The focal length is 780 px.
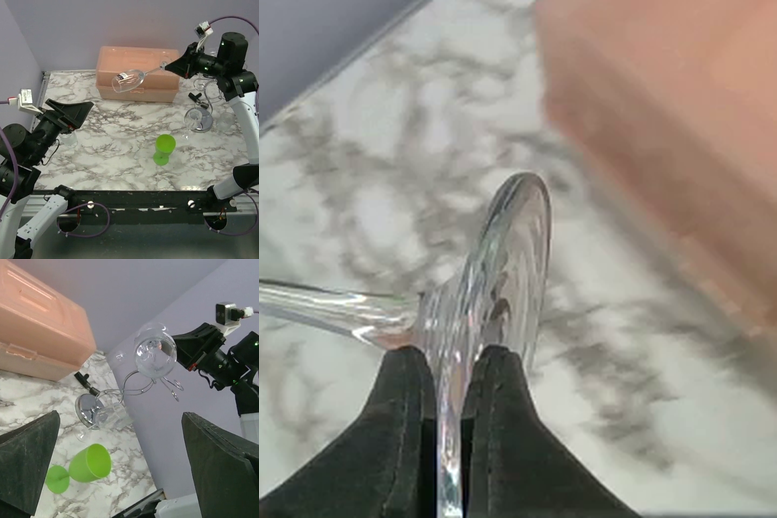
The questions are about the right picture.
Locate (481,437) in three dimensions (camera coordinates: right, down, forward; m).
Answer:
(-0.005, 0.023, 0.098)

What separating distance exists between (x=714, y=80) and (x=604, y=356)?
0.24 m

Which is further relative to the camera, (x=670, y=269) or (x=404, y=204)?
(x=404, y=204)

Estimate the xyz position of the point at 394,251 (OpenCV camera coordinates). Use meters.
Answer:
(-0.113, -0.006, 0.705)

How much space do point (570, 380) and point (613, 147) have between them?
0.598ft

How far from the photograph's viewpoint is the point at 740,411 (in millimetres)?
546

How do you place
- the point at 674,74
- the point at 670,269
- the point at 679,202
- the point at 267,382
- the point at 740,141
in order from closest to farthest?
the point at 740,141 → the point at 674,74 → the point at 679,202 → the point at 670,269 → the point at 267,382

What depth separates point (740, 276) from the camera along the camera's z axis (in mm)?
469

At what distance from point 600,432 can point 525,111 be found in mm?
322

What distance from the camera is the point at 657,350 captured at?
1.925 feet

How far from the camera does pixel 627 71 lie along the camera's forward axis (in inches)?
18.18

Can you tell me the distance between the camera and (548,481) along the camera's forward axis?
8.4 centimetres

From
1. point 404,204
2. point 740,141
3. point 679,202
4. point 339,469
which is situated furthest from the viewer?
point 404,204

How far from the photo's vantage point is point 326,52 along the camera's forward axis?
0.88 m

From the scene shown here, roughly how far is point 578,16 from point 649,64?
6.5 centimetres

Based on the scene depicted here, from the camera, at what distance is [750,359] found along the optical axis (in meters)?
0.56

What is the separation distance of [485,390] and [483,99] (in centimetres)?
67.1

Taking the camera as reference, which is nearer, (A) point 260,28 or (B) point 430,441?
(B) point 430,441

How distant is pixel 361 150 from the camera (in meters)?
0.78

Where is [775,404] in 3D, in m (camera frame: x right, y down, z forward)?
(0.179, 0.101, 0.543)

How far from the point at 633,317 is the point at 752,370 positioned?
0.10m

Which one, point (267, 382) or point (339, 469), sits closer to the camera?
point (339, 469)

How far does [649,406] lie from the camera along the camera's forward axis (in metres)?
0.57
